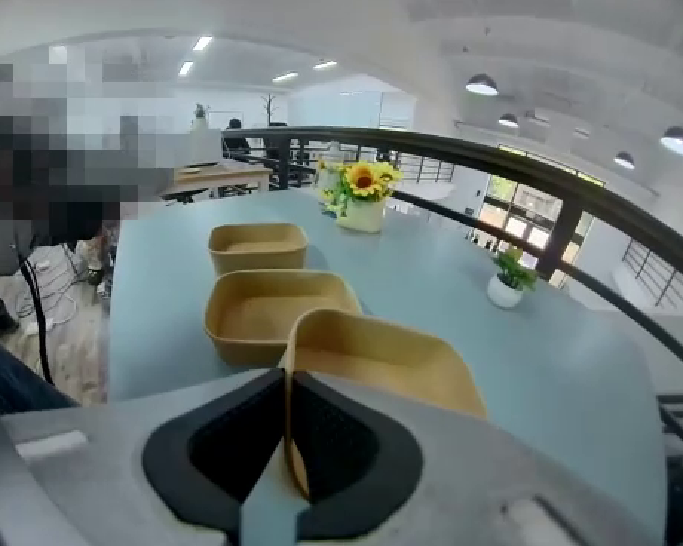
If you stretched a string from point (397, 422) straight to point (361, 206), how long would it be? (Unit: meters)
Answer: 0.484 meters
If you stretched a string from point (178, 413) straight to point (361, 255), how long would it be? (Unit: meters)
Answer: 0.417 meters
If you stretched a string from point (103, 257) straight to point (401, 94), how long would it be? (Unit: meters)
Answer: 5.926 meters
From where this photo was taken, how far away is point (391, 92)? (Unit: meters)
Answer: 4.315 meters
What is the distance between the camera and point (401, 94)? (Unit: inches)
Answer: 167.9 inches
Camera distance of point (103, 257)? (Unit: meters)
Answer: 1.133 meters
